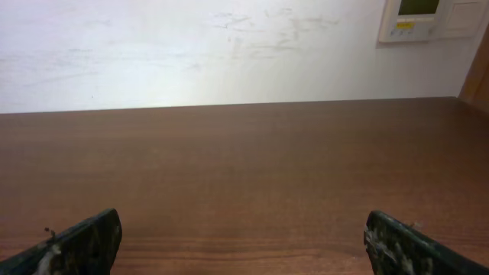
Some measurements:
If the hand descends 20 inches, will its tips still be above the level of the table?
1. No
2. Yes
1. No
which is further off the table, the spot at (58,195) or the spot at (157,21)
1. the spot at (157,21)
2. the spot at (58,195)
1. the spot at (157,21)
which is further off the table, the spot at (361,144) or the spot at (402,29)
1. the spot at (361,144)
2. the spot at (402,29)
2. the spot at (402,29)
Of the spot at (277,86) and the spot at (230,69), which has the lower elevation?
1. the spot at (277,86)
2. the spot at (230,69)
1. the spot at (277,86)
